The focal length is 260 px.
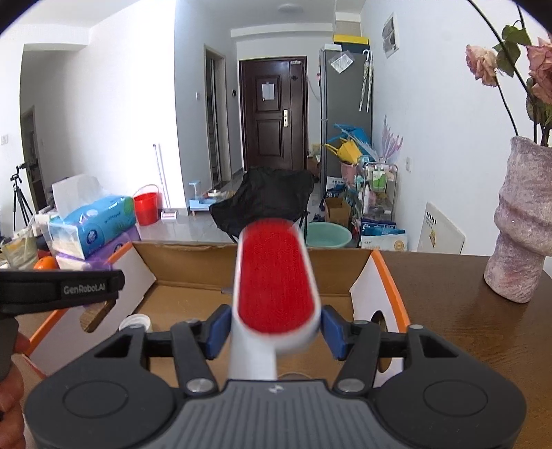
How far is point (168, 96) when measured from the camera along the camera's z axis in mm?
2093

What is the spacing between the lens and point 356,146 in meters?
2.20

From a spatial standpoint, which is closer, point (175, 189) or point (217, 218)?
point (217, 218)

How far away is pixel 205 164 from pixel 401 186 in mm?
2429

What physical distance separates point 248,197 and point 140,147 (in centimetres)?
171.7

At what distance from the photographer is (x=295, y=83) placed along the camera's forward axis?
3729 mm

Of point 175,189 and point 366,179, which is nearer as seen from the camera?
point 366,179

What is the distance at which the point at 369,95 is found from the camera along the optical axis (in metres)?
2.26

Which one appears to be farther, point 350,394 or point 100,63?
point 100,63

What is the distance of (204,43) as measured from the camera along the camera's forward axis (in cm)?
243.0

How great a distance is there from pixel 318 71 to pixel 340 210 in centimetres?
310.8

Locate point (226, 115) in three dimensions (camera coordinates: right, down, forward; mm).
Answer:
(-774, -2054, 3506)

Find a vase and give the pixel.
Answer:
(521,221)

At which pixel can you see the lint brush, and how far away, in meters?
(276, 276), 0.145 meters

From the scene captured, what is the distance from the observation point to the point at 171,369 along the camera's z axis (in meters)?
0.23

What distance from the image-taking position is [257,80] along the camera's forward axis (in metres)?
3.79

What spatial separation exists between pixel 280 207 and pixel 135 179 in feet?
6.64

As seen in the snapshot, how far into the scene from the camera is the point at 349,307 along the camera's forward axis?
0.30m

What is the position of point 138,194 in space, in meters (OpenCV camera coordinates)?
(-1.621, -0.637, 2.653)
